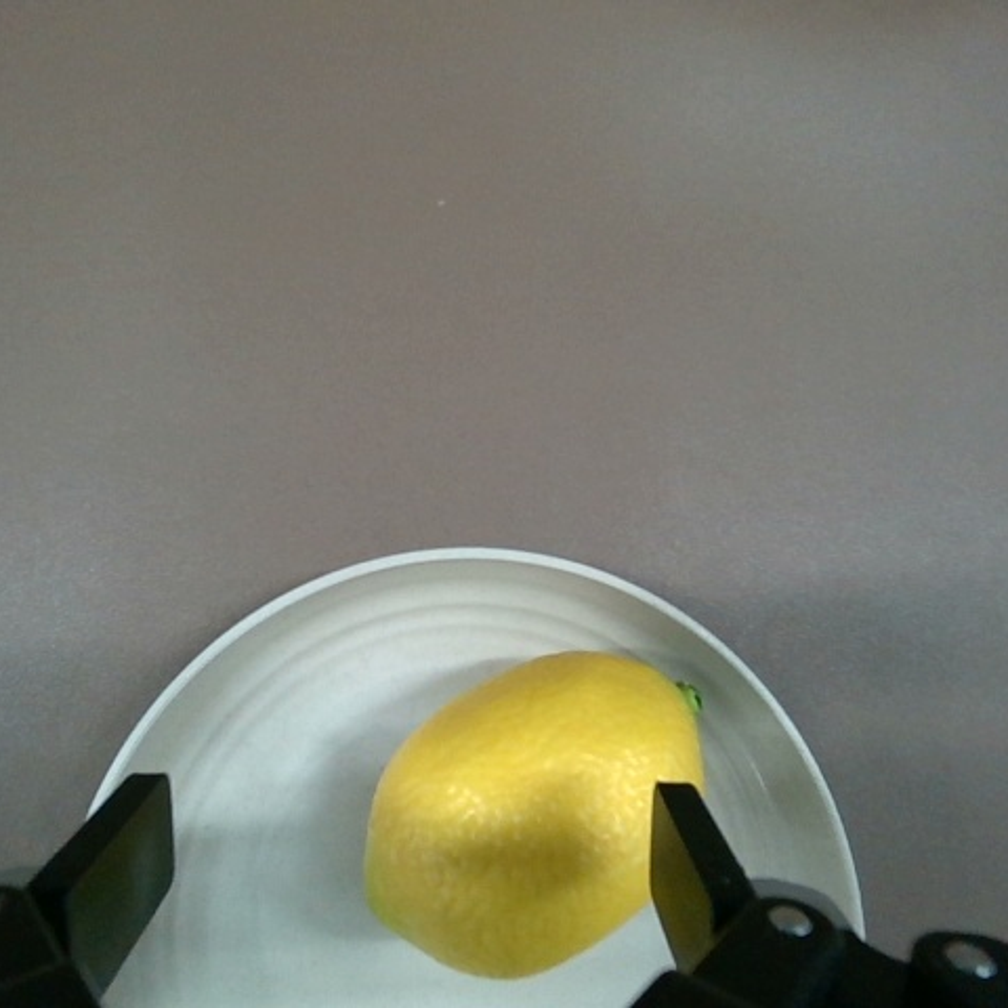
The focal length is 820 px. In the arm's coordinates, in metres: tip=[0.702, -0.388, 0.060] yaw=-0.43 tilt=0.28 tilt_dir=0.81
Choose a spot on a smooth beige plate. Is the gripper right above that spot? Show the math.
Smooth beige plate: pixel (278, 729)
Spot straight below the gripper: (413, 818)
Offset right in the picture ≈ -0.034 m
Offset up in the picture ≈ 0.015 m
Picture right, in the arm's axes = (cos(yaw), sin(yaw)) = (cos(-0.43), sin(-0.43)) = (0.909, -0.417)
Picture up, in the arm's axes = (-sin(yaw), cos(yaw)) = (0.417, 0.909)
Move = offset right × picture right + offset up × picture up = -0.034 × (0.909, -0.417) + 0.015 × (0.417, 0.909) = (-0.025, 0.028) m
New position = tip + move = (0.702, -0.388) + (-0.025, 0.028) = (0.677, -0.360) m
Length of the move = √((-0.025)² + 0.028²) = 0.038 m
Lined up (within 0.02 m)? 0.038 ≥ 0.02, so no
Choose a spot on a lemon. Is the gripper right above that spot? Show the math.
Lemon: pixel (507, 845)
Spot straight below the gripper: (413, 818)
Offset right in the picture ≈ 0.018 m
Offset up in the picture ≈ -0.004 m
Picture right, in the arm's axes = (cos(yaw), sin(yaw)) = (cos(-0.43), sin(-0.43)) = (0.909, -0.417)
Picture up, in the arm's axes = (-sin(yaw), cos(yaw)) = (0.417, 0.909)
Move = offset right × picture right + offset up × picture up = 0.018 × (0.909, -0.417) + (-0.004) × (0.417, 0.909) = (0.015, -0.011) m
New position = tip + move = (0.702, -0.388) + (0.015, -0.011) = (0.717, -0.399) m
Length of the move = √(0.015² + (-0.011)²) = 0.019 m
Lined up (within 0.02 m)? 0.019 < 0.02, so yes
